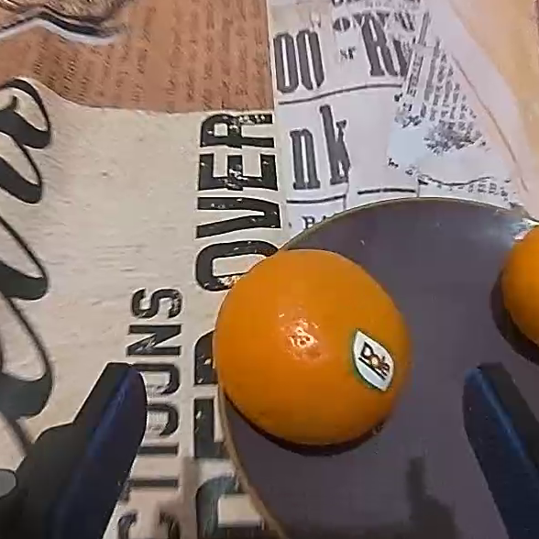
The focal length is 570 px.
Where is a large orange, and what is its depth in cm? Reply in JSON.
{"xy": [313, 361], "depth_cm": 16.5}
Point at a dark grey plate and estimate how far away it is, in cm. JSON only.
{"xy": [395, 514], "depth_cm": 17.9}
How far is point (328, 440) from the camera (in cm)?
17.6
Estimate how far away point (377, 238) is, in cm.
25.6
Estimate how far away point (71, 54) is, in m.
0.321
